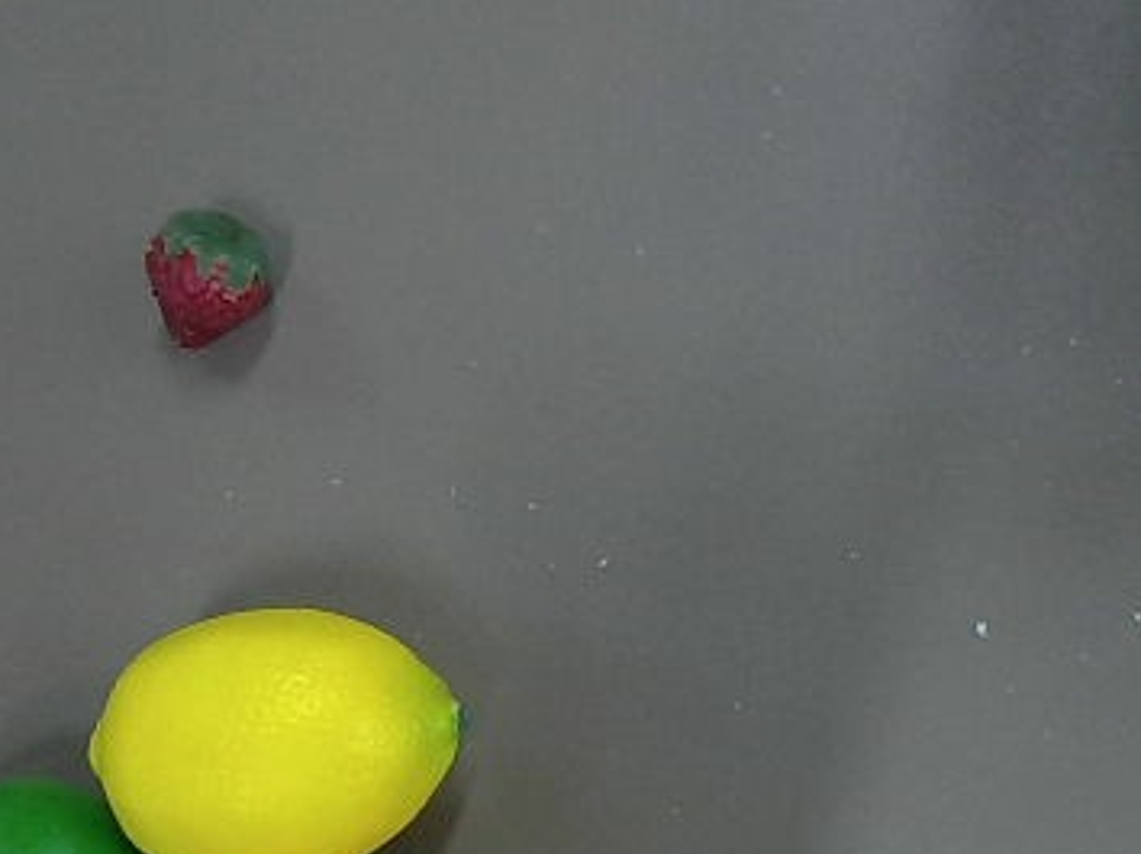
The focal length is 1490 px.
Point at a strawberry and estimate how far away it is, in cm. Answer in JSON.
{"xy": [207, 269], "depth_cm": 38.5}
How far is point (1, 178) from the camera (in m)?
0.430
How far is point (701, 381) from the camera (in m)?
0.388
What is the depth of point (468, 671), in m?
0.395
